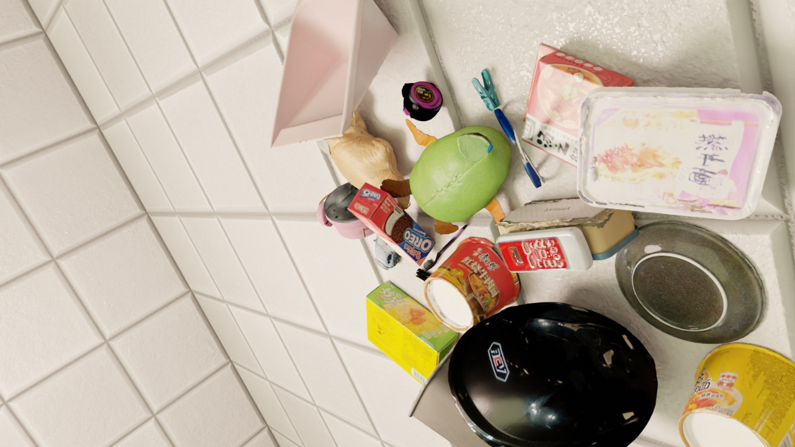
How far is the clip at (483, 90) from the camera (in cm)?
77.4
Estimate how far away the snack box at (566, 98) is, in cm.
68.4
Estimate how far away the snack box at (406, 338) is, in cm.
122.6
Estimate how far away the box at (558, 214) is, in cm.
74.5
